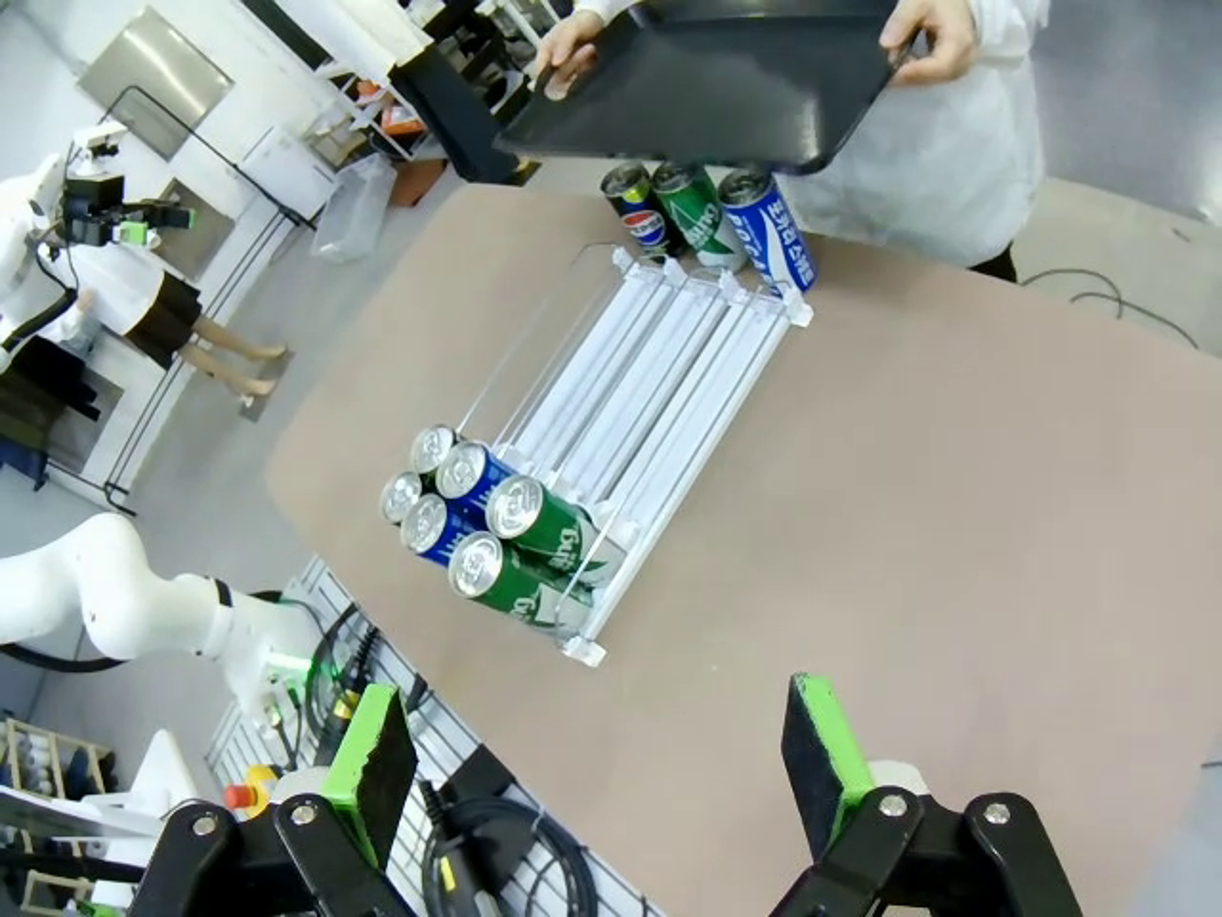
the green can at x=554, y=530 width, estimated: 5 centimeters
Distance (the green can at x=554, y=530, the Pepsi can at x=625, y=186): 36 centimeters
